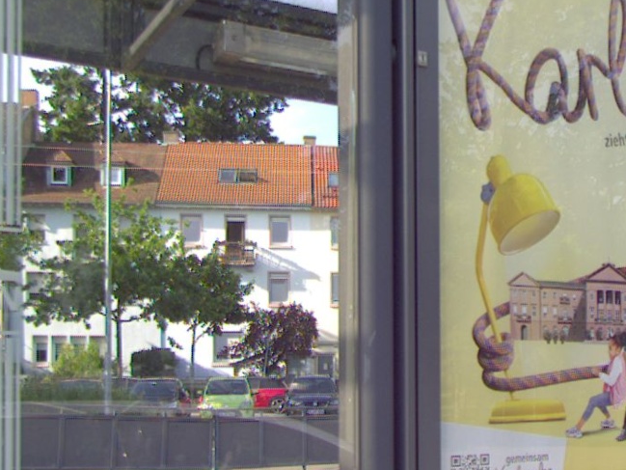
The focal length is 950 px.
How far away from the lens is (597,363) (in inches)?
77.0

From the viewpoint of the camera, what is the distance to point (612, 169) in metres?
2.04

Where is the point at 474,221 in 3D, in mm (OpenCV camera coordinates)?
(297, -23, 1727)

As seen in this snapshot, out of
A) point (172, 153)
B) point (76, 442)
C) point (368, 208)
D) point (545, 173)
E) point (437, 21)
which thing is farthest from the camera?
point (172, 153)

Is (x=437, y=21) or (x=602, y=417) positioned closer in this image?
(x=437, y=21)

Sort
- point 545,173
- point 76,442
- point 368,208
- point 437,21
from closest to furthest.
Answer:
point 368,208, point 437,21, point 545,173, point 76,442

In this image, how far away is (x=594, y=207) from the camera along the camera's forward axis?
2005 mm

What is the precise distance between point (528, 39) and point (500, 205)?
33 centimetres

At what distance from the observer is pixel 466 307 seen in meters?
1.69

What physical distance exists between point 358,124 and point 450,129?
221 mm

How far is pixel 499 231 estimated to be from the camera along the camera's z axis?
191 cm

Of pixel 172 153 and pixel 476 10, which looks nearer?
pixel 476 10

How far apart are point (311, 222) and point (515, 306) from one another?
432mm

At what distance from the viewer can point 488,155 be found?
1929 millimetres

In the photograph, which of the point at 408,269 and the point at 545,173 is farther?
the point at 545,173

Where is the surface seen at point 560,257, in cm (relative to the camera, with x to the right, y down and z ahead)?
(51, 4, 192)

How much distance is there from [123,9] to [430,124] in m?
0.61

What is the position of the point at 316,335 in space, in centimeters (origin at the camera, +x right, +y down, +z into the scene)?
(1, 18, 174)

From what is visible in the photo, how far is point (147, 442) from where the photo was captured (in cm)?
1345

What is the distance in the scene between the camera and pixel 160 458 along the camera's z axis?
1342 cm

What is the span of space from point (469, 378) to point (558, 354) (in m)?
0.29

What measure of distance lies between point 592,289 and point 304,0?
809 mm

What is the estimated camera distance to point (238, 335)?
1619mm
